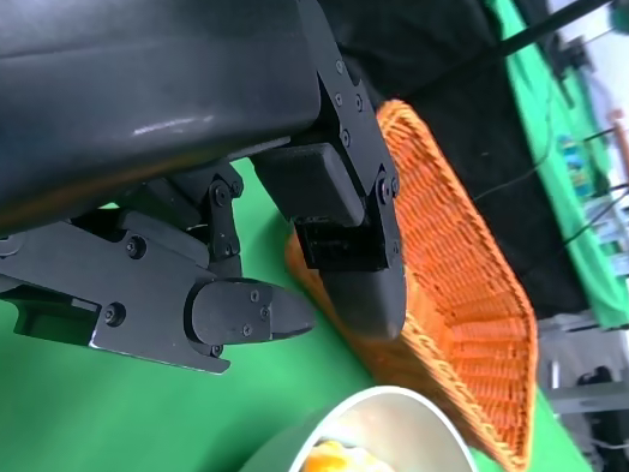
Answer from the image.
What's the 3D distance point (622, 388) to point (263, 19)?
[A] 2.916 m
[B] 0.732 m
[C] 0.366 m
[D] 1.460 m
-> D
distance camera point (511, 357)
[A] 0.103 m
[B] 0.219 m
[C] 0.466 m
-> C
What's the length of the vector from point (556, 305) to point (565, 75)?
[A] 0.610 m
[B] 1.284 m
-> A
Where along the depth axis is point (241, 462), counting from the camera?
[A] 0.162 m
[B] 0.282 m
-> B
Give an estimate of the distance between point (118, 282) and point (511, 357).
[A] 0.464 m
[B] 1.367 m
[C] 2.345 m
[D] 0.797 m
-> A
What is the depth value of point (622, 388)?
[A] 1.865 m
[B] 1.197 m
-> B
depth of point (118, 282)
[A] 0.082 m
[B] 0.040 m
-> A
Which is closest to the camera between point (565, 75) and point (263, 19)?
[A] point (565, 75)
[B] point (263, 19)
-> B
